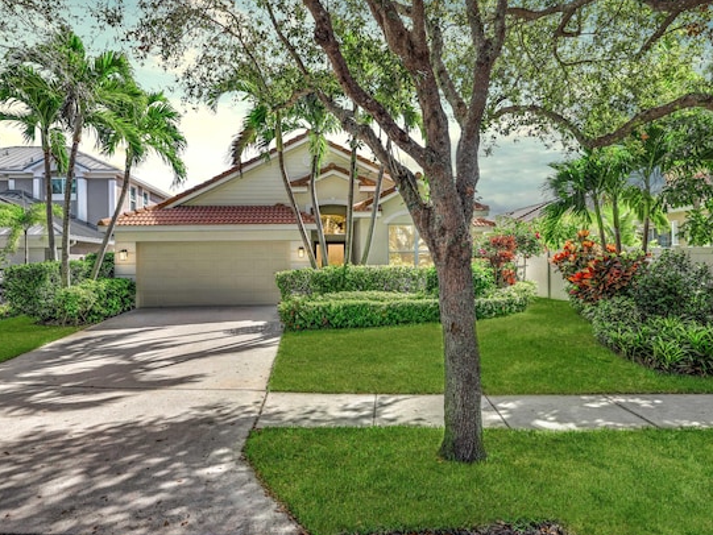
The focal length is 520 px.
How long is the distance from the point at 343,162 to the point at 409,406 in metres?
13.7

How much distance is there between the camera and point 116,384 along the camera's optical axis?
24.3 ft

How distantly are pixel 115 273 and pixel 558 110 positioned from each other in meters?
15.3

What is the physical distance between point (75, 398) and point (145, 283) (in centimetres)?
1113

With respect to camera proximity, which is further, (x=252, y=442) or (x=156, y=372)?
(x=156, y=372)

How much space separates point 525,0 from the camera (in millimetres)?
7886

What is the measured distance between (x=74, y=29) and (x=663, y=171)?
11163mm

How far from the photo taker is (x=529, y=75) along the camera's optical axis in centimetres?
843

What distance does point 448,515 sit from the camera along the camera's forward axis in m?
3.59

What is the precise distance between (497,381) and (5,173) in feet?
85.0

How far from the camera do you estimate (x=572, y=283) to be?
41.3ft

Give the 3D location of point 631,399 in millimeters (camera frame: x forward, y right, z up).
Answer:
(6652, 3430, -1651)

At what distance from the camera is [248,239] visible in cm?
1620

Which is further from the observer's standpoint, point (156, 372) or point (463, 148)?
point (156, 372)

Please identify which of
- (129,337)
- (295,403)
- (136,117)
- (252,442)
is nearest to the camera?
(252,442)

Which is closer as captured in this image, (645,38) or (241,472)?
(241,472)

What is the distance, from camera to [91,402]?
647 cm

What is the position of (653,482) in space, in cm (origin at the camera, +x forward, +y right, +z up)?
(418, 231, -168)

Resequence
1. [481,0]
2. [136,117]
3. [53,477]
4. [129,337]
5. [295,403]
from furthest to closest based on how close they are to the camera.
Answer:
[136,117] > [129,337] > [481,0] > [295,403] > [53,477]

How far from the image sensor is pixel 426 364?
8342 mm

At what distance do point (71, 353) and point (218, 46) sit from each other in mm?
6247

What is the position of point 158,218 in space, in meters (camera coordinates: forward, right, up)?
(16.73, -6.45, 1.61)

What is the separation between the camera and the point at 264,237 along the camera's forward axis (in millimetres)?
16220
